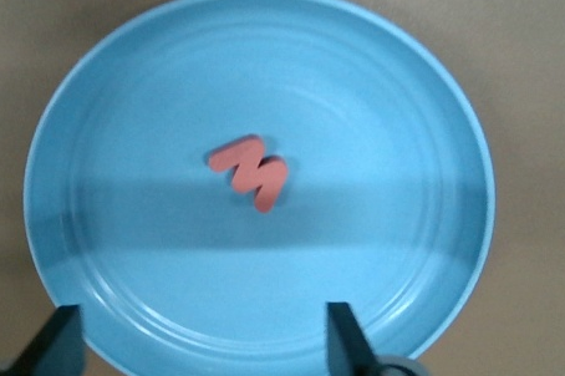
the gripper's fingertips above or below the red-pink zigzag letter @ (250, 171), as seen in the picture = below
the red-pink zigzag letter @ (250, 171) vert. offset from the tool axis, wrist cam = 4.0 cm up
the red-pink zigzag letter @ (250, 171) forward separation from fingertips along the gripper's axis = 5.3 cm
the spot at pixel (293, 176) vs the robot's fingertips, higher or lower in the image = higher
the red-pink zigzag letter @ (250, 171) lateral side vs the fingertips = right
